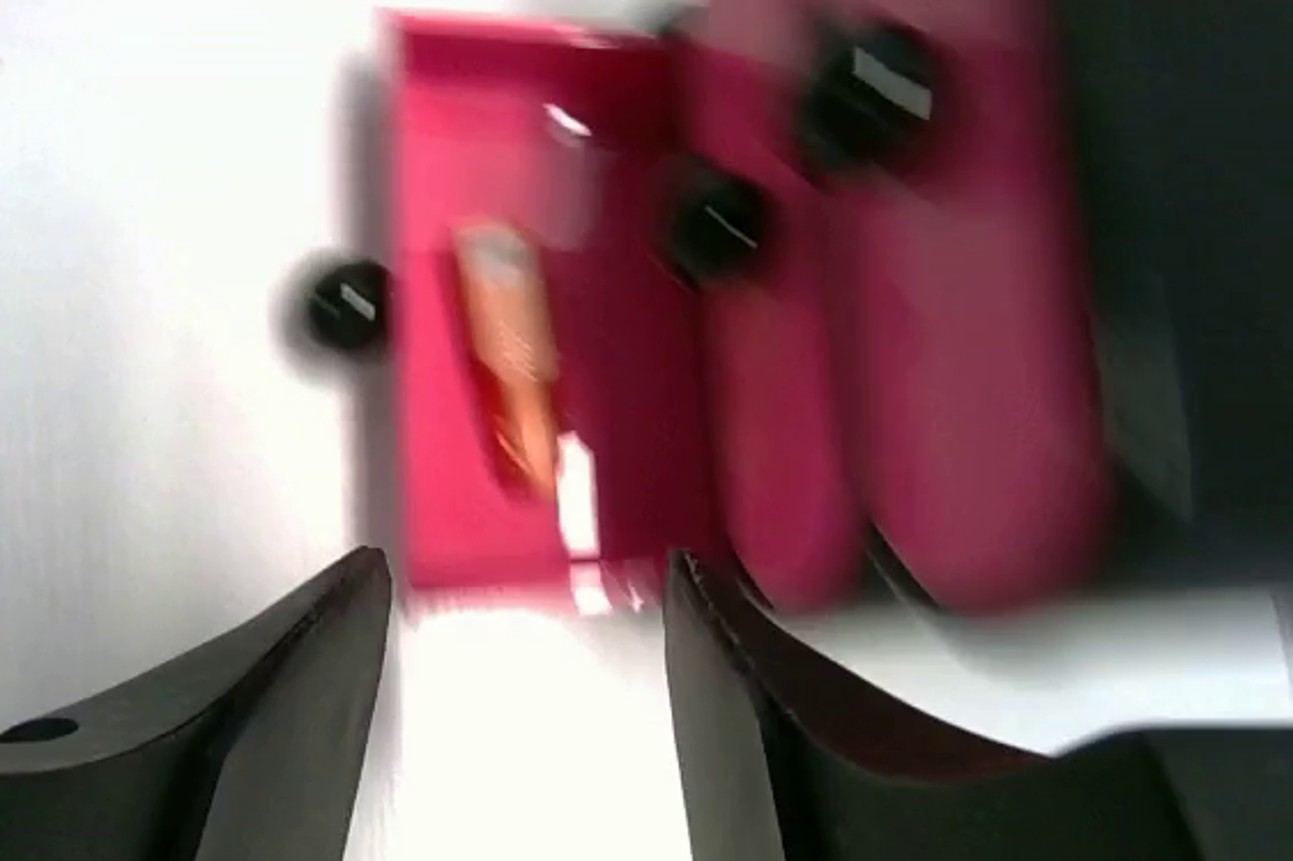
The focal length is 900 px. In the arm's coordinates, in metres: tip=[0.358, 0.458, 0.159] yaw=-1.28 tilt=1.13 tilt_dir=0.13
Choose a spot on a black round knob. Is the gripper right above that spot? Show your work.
Black round knob: pixel (866, 111)
Going straight down, the gripper lands at: (400, 614)
Offset right in the image ~ 0.060 m
Offset up in the image ~ 0.088 m
Image right, in the arm's axes = (cos(yaw), sin(yaw)) = (cos(-1.28), sin(-1.28)) = (0.287, -0.958)
Image up, in the arm's axes = (-sin(yaw), cos(yaw)) = (0.958, 0.287)
Move = offset right * image right + offset up * image up = 0.060 * (0.287, -0.958) + 0.088 * (0.958, 0.287) = (0.102, -0.032) m
Goal = tip + move = (0.358, 0.458) + (0.102, -0.032) = (0.460, 0.426) m
Distance to move = sqrt(0.102**2 + (-0.032)**2) = 0.107 m
Lined up (within 0.02 m)? 0.107 >= 0.02, so no
